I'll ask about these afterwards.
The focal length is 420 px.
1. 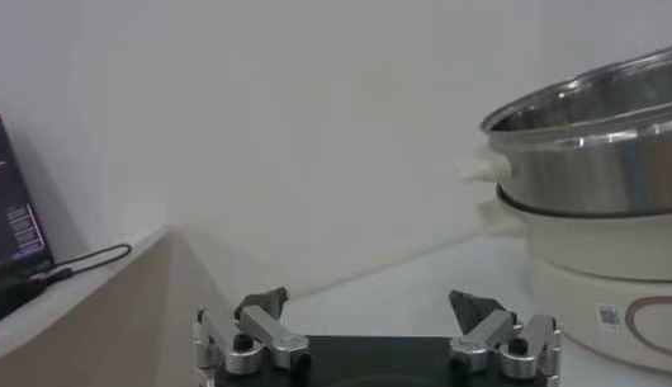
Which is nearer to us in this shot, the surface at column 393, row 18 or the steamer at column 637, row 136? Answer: the steamer at column 637, row 136
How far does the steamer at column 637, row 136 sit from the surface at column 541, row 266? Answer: 16.8 centimeters
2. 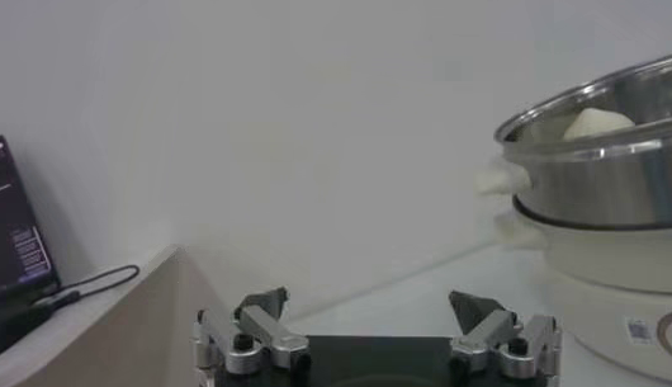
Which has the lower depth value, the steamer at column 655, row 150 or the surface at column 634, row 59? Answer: the steamer at column 655, row 150
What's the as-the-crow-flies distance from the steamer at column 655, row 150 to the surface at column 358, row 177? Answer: 44.2 centimeters
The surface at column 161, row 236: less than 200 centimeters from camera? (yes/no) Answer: yes
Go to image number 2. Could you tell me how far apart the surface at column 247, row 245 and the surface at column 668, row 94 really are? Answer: 60.9 centimeters
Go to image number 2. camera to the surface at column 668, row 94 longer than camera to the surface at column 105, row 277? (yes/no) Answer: no
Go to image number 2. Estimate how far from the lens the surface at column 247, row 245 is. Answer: 70.3 centimeters
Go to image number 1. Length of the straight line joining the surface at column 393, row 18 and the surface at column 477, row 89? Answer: 17.0 centimeters
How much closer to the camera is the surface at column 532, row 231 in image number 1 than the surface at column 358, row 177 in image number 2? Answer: 29.1 centimeters
